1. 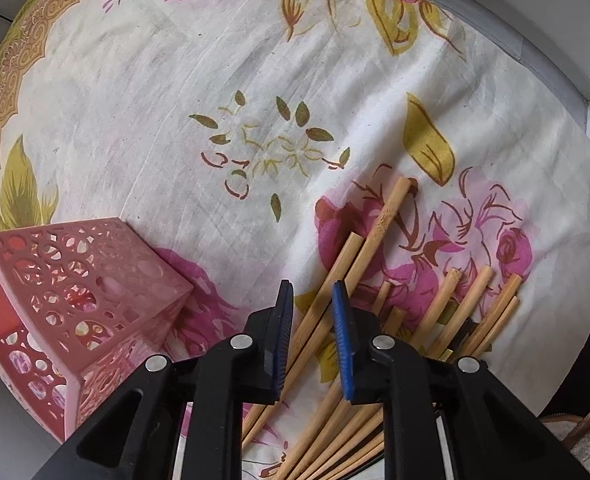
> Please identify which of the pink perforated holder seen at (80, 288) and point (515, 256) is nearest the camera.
That would be the pink perforated holder seen at (80, 288).
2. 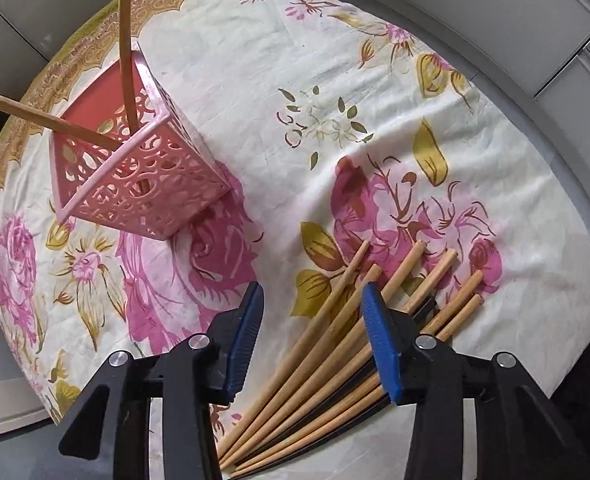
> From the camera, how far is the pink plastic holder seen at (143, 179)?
The pink plastic holder seen at (143, 179) sits about 12.3 centimeters away.
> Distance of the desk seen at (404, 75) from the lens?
19.0 centimeters.
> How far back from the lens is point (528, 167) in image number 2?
Roughly 16.6 centimeters.
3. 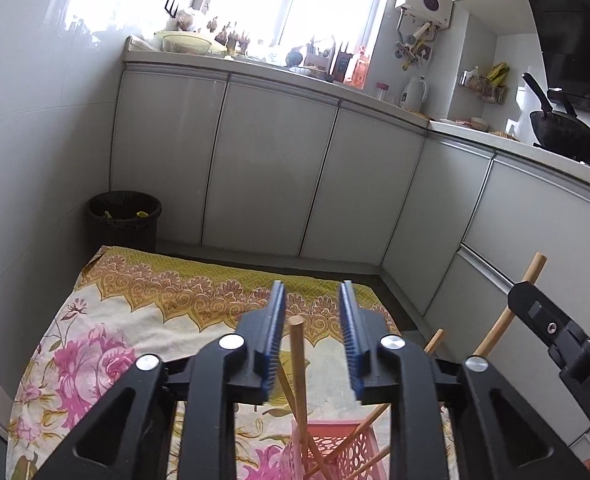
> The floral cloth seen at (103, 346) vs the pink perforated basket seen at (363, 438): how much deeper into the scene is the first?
by 9.2 centimeters
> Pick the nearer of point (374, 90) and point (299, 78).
Point (299, 78) sits closer.
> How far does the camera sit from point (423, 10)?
About 104.8 centimeters from the camera.
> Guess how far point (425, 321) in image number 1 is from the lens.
About 14.0 centimeters.
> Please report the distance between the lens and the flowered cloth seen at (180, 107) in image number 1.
13.7 centimeters.
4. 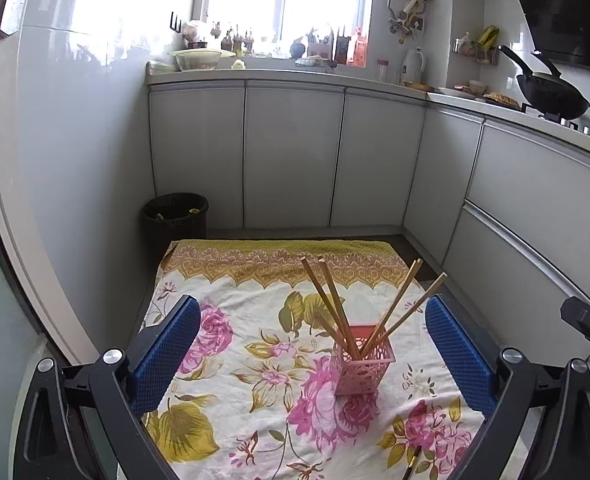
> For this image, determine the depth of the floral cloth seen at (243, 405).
About 36.7 centimeters from the camera.
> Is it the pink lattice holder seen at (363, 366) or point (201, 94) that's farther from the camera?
It would be point (201, 94).
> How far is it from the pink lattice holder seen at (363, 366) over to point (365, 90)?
About 105.7 centimeters apart.
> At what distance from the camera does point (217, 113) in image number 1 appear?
Somewhere near 13.6 centimeters.
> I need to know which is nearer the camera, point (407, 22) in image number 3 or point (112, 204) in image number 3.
Point (112, 204) in image number 3 is in front.
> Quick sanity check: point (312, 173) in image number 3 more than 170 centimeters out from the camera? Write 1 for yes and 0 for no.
0
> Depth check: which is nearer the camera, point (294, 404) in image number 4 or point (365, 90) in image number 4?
Point (294, 404) in image number 4 sits closer.
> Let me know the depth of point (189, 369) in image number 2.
Roughly 6.7 centimeters from the viewpoint.
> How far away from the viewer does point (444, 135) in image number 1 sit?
It's roughly 12.6 centimeters from the lens.
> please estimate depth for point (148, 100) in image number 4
The depth is 90.0 centimeters.
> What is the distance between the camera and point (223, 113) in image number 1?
Around 13.6 centimeters.
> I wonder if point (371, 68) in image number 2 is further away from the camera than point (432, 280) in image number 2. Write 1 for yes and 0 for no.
1
